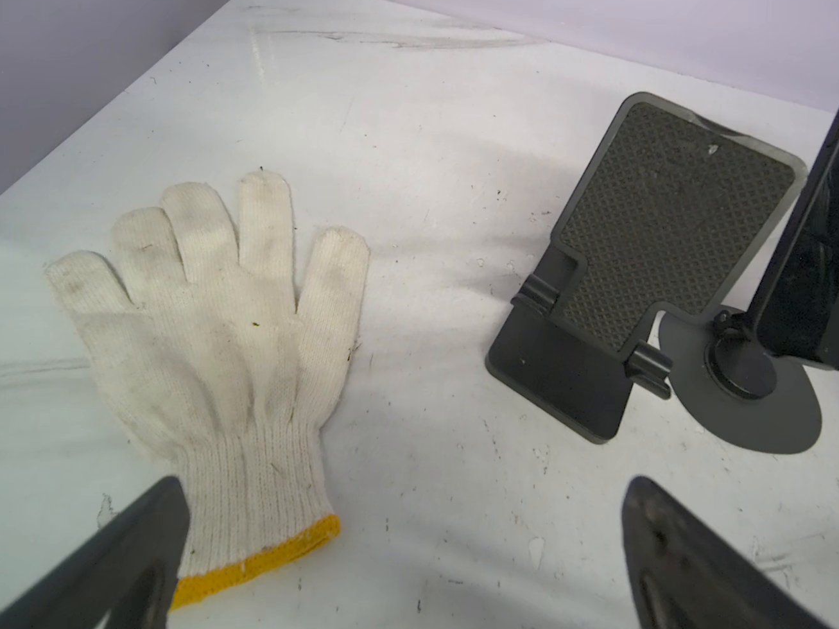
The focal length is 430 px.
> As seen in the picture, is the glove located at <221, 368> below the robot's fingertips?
No.
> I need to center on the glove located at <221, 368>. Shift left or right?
Left, I think.
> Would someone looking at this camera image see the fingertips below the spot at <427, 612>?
No.
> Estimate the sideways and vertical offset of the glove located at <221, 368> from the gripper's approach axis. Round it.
The gripper should go 9 cm left and 5 cm down.
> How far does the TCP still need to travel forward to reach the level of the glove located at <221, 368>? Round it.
10 cm forward.
